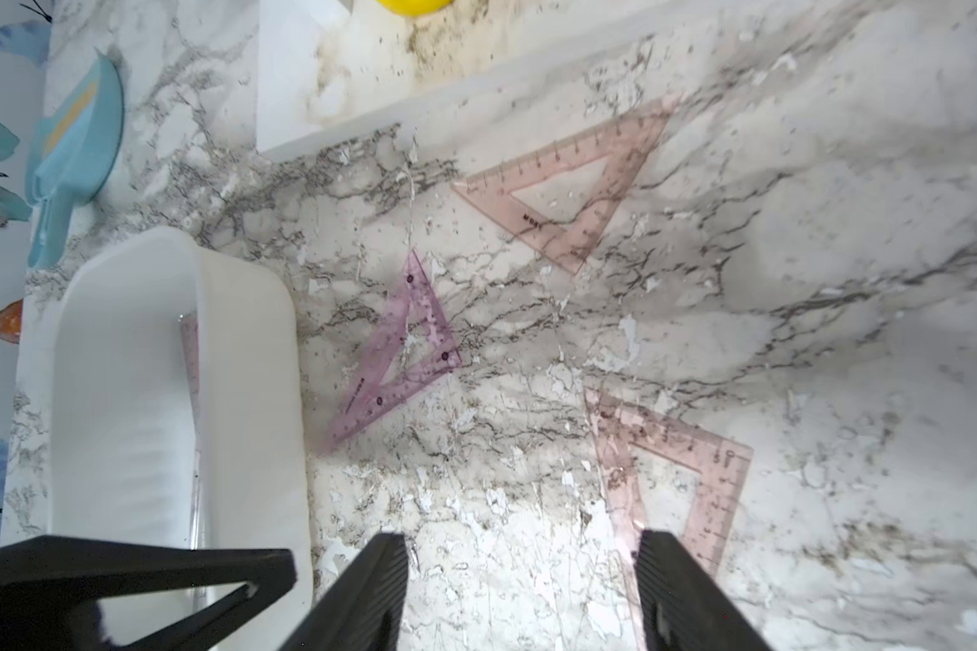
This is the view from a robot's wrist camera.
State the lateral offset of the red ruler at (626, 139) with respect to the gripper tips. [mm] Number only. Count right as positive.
51
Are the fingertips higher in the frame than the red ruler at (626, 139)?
no
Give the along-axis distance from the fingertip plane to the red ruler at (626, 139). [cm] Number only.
14.3
